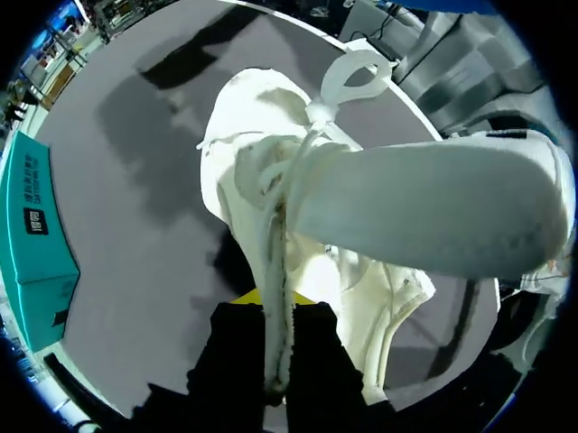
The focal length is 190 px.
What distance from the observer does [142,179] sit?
7.55 inches

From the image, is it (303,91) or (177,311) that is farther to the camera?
(303,91)

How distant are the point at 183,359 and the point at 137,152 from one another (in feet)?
0.934

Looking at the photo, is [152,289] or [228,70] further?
[228,70]

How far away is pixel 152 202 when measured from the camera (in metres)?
0.191

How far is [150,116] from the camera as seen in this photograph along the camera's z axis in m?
0.199

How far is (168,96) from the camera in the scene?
0.205 metres

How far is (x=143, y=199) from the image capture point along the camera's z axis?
0.190 metres

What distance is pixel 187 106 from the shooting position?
0.207 m

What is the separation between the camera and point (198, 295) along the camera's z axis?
0.189 m

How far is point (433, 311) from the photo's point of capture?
0.725 ft

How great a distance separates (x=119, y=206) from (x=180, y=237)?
10.7 cm

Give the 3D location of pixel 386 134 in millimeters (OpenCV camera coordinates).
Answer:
(154, -122, 238)

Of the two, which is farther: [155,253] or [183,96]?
[183,96]

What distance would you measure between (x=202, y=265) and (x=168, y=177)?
4.42 inches

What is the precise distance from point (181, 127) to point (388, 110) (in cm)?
31.6

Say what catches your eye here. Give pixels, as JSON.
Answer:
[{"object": "tongue", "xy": [274, 271]}]

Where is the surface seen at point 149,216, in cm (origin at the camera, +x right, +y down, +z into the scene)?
(-16.0, 0.0, 19.0)
